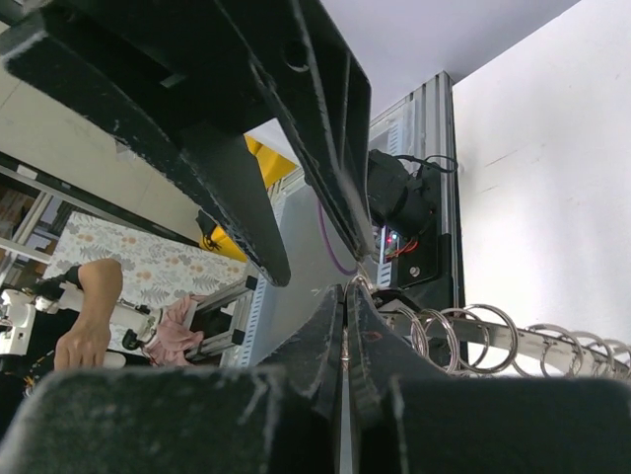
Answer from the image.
The photo places the point at <364, 223> at a depth of one hundred sixty-four millimetres.
Between the point at <250, 288> and the point at <182, 84>, the more distant from the lens is the point at <250, 288>.
The depth at the point at <232, 227> is one hundred sixty-three millimetres.
The camera sees the point at <302, 98> at a depth of one hundred thirty-six millimetres.
Relative to the camera, the point at <237, 253> sits at a depth of two thousand six hundred twenty-one millimetres.
